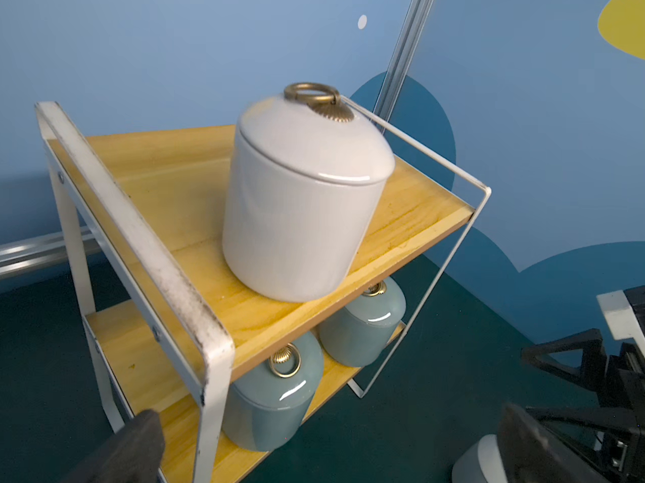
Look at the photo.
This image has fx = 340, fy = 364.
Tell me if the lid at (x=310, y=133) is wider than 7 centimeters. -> No
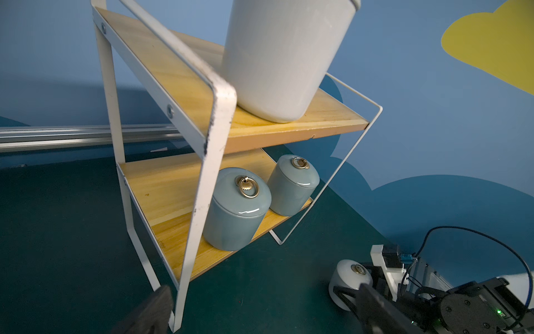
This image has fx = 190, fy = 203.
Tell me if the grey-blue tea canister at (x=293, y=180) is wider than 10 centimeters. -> No
